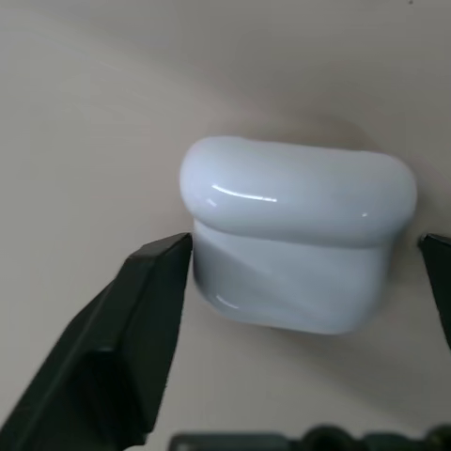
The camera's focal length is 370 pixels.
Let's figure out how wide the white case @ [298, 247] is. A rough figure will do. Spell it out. Two inches
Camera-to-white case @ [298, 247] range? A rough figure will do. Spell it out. Three inches
